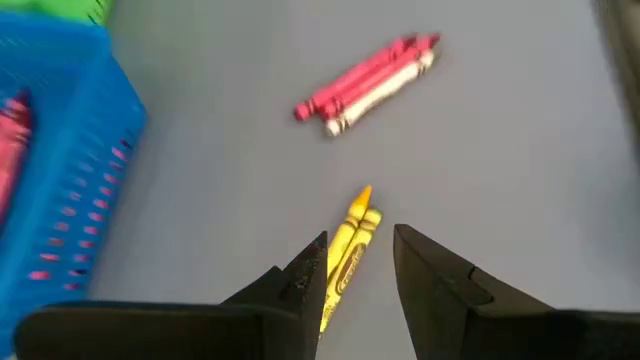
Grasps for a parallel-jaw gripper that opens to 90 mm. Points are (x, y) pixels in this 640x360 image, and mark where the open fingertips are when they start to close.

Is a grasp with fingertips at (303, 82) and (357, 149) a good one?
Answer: Yes

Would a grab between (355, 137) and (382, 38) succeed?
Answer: No

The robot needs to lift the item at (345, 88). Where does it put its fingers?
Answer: [[334, 47], [407, 128]]

